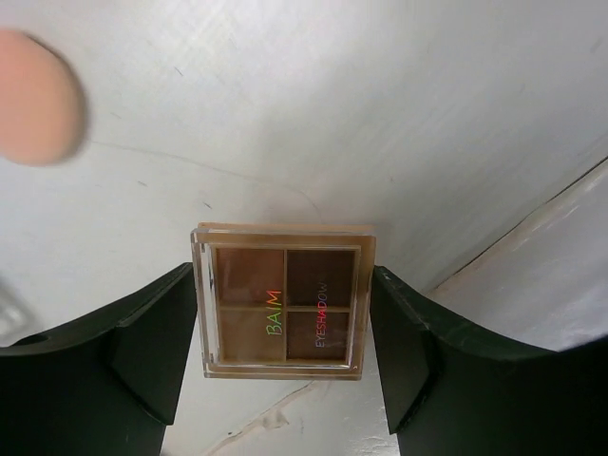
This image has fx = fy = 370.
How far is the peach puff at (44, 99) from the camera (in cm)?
17.3
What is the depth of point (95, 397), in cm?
7.4
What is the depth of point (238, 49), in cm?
15.9
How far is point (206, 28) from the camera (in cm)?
15.8
